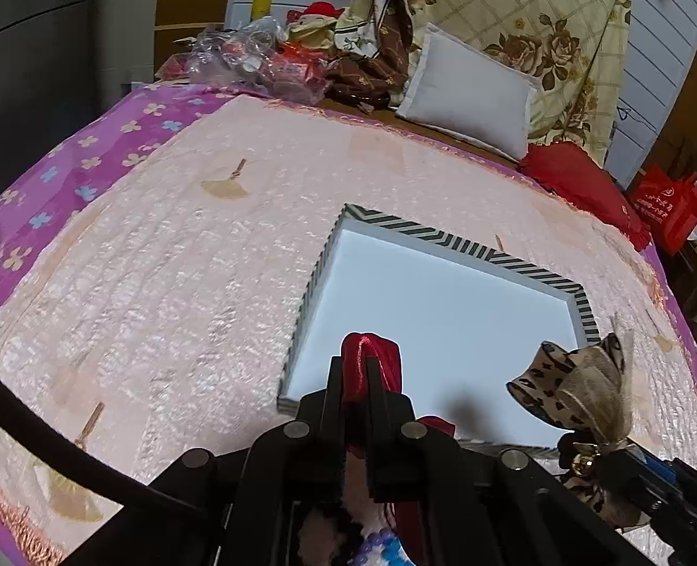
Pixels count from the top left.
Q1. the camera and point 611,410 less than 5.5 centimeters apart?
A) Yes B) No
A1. B

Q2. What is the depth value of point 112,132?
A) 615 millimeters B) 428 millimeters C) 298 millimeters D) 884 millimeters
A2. B

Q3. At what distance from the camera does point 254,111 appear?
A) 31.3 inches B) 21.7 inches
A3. B

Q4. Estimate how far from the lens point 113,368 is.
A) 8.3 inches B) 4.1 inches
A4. A

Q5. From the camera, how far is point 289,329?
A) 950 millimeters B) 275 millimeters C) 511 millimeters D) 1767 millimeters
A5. B

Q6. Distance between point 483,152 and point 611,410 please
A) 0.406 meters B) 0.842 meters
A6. B

